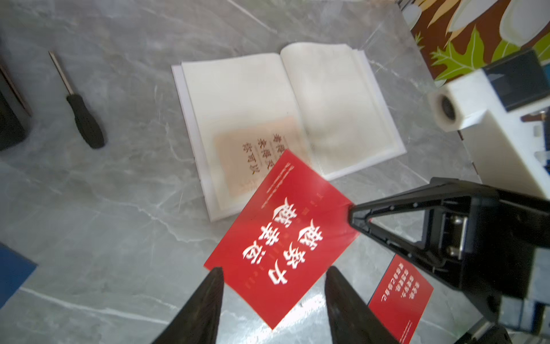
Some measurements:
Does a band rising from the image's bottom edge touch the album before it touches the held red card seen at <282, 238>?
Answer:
No.
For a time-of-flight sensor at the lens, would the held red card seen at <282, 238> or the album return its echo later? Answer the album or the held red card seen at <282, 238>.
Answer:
The album.
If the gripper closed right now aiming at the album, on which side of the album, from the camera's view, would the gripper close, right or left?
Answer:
Left.
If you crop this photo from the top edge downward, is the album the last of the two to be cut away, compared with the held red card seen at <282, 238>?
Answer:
No.
